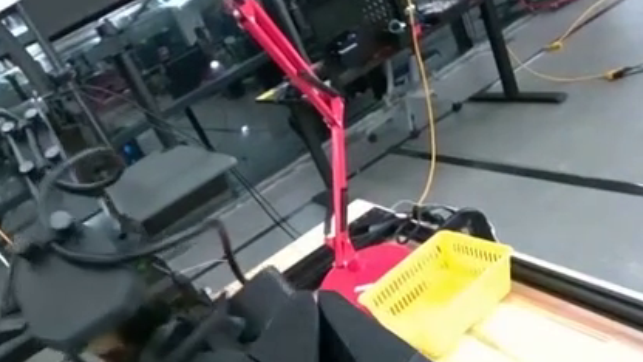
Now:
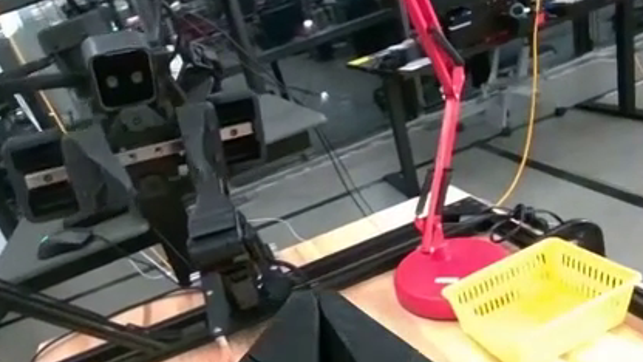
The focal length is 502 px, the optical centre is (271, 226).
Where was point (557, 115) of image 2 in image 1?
[455, 110]
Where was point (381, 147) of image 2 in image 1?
[305, 170]
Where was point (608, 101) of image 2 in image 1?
[496, 89]
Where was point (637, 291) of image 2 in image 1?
[517, 262]
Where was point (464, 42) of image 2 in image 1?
[357, 61]
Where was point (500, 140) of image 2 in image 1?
[409, 142]
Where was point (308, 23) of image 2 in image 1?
[215, 65]
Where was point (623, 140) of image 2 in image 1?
[515, 122]
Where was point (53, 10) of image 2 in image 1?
out of view
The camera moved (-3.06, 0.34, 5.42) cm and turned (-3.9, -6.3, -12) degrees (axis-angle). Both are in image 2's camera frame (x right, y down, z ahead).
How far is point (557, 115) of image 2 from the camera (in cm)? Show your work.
Match in image 1: (455, 110)
Lens distortion: small
Without the rotation = (455, 110) rotated by (3.9, 6.3, 12) degrees = (549, 117)
Shift in x = 549 − 557 = -8 px, too small to triangulate
Depth by eye ≈ 344.0 cm
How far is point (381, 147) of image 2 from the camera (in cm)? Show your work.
Match in image 1: (305, 170)
Lens distortion: small
Without the rotation = (305, 170) rotated by (3.9, 6.3, 12) degrees = (376, 149)
Shift in x = 376 − 381 = -5 px, too small to triangulate
Depth by eye ≈ 389.6 cm
